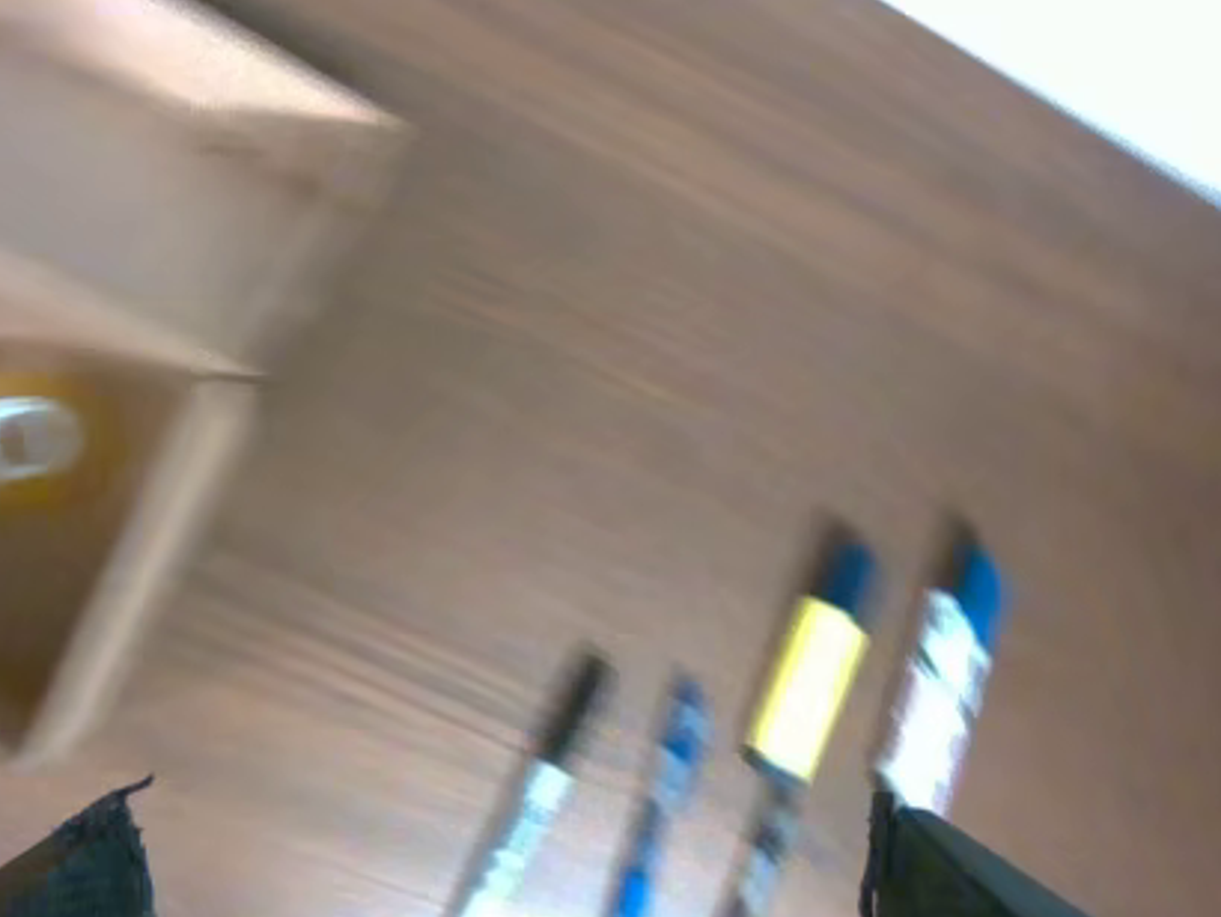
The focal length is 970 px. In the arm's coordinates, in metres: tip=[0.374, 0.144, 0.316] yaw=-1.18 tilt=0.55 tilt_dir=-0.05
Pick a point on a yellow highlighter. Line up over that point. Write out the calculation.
Yellow highlighter: at (826, 641)
Spot straight below the gripper: (324, 630)
Offset right in the picture ≈ 0.231 m
Offset up in the picture ≈ -0.006 m
Picture right, in the arm's axes = (cos(yaw), sin(yaw)) = (cos(-1.18), sin(-1.18)) = (0.381, -0.925)
Picture up, in the arm's axes = (-sin(yaw), cos(yaw)) = (0.925, 0.381)
Move = offset right * picture right + offset up * picture up = 0.231 * (0.381, -0.925) + (-0.006) * (0.925, 0.381) = (0.082, -0.216) m
Target = tip + move = (0.374, 0.144) + (0.082, -0.216) = (0.456, -0.072) m
Length of the move = sqrt(0.082^2 + (-0.216)^2) = 0.231 m
Lined up before moving (within 0.02 m)? 0.231 >= 0.02, so no
